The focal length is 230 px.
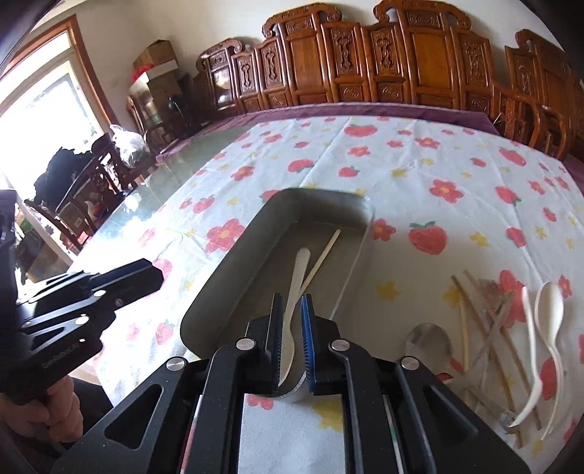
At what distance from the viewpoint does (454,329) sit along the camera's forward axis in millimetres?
156

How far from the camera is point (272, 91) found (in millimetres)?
1203

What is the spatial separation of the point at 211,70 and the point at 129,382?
6.333 ft

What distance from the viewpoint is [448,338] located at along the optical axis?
0.146 m

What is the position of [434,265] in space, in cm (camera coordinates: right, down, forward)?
(15.4, 2.1, 20.5)

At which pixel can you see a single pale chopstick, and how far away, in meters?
(323,255), 0.249 meters

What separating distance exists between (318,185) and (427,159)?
0.209m

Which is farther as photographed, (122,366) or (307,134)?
(307,134)

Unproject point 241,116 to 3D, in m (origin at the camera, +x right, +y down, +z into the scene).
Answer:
(-0.345, -0.917, 1.371)

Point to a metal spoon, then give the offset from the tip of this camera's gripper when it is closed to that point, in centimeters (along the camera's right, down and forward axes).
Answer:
(429, 345), offset (11.4, 4.6, 1.9)

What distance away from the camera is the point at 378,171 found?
0.336m

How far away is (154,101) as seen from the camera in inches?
50.58

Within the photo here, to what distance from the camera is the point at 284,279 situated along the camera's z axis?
0.247 meters

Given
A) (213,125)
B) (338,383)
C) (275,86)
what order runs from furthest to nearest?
(213,125) → (275,86) → (338,383)

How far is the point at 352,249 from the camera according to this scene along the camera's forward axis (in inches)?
9.67

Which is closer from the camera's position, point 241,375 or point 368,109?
point 241,375

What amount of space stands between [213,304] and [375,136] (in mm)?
451

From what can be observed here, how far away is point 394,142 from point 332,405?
1.498 ft

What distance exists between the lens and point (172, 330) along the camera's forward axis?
0.237 meters
